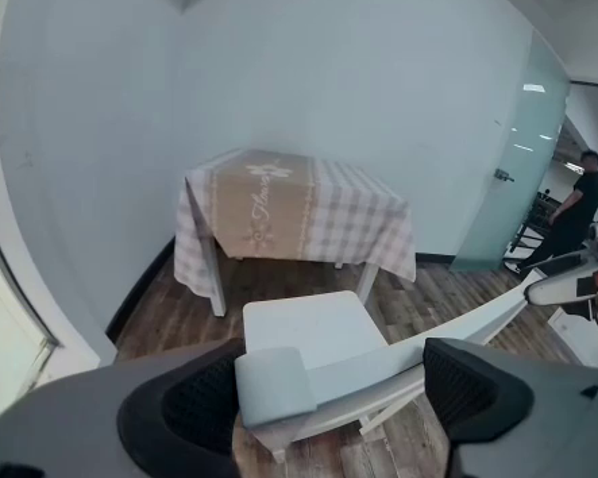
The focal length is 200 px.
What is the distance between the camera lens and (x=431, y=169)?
1259mm

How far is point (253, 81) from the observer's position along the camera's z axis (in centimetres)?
102.0

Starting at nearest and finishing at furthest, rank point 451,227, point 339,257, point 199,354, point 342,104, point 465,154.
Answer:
point 199,354, point 339,257, point 342,104, point 465,154, point 451,227

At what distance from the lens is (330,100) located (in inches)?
42.04

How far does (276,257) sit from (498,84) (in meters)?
2.03

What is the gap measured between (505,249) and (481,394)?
2647 millimetres

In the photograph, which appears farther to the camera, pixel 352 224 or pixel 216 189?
pixel 352 224

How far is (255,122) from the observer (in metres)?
1.13

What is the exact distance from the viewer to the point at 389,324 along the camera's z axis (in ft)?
3.54

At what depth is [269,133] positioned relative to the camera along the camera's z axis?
3.813 ft

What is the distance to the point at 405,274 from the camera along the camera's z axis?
761 mm

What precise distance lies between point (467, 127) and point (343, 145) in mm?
993

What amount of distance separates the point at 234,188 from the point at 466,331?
0.69 meters

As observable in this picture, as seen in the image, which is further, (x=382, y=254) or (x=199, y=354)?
(x=382, y=254)

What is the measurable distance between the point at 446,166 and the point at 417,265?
2.987ft

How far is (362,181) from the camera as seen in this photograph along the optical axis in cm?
81.9

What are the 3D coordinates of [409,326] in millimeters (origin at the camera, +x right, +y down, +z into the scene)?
(658, 542, 1064)

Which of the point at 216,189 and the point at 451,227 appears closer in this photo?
the point at 216,189

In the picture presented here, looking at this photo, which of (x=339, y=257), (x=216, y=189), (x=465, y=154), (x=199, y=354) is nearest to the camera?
(x=199, y=354)

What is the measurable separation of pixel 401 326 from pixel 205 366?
1.28 meters

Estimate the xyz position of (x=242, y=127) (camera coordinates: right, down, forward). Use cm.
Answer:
(-35.5, -65.6, 114.6)

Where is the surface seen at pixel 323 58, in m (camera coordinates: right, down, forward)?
(0.090, -1.030, 0.946)

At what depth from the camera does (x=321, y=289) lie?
1.30 m
